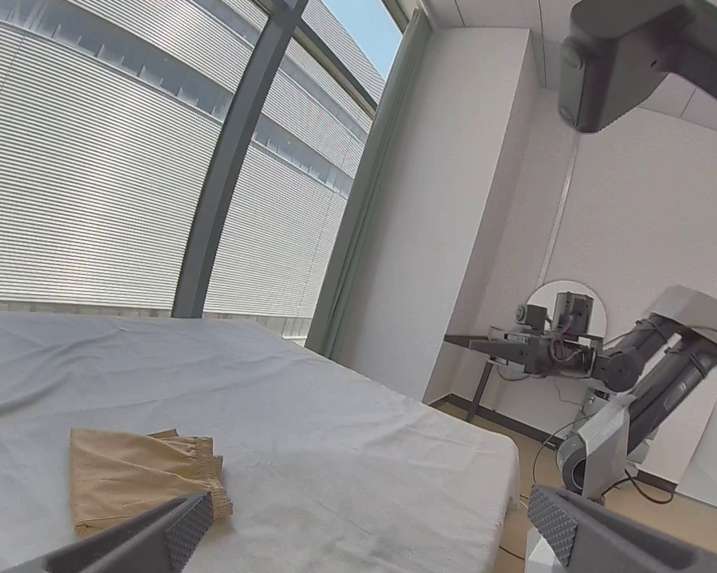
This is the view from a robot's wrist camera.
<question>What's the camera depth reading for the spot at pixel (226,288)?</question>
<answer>about 1.70 meters</answer>
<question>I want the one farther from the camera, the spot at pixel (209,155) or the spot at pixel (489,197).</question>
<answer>the spot at pixel (489,197)</answer>
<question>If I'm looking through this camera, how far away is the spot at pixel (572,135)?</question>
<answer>about 2.51 meters</answer>
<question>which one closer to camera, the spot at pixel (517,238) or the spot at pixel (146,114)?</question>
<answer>the spot at pixel (146,114)</answer>
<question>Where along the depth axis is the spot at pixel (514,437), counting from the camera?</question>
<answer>about 2.32 meters</answer>
